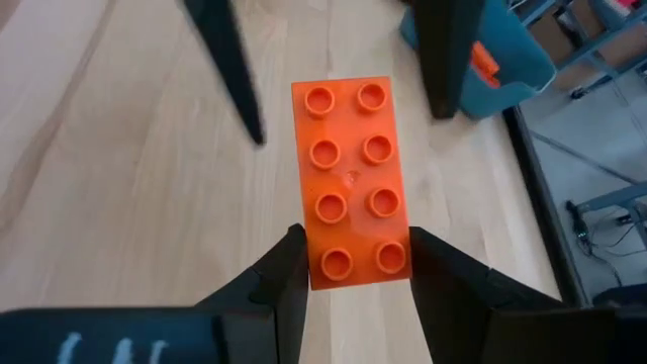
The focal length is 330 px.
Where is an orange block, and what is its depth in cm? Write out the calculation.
Position in the image: (345, 119)
Opposite edges: (340, 80), (362, 283)
Span in pixels = √((362 - 340)² + (283 - 80)²) = 204 px
Real span ≈ 6.2 cm
Distance = focal length · real span / span in pixels = 330 · 6.2 / 204 = 10.0 cm
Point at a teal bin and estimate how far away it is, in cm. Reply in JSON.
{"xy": [527, 74], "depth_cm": 45.6}
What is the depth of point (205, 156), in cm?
23.4
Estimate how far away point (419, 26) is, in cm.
11.5
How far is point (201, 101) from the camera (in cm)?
25.1
